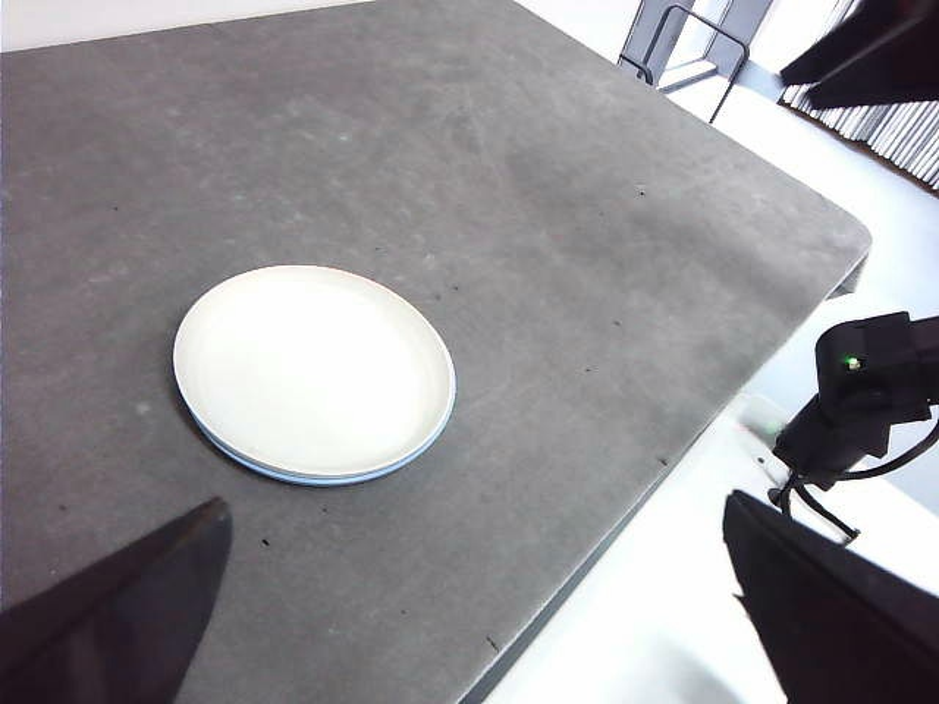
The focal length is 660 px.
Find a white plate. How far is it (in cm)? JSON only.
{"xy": [311, 370], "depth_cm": 52.9}
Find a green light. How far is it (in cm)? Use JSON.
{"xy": [853, 363], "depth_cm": 51.2}
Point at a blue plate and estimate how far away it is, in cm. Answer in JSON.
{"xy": [351, 478], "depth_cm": 47.1}
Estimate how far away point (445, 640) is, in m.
0.421
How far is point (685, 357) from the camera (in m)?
0.664
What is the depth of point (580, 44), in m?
1.129
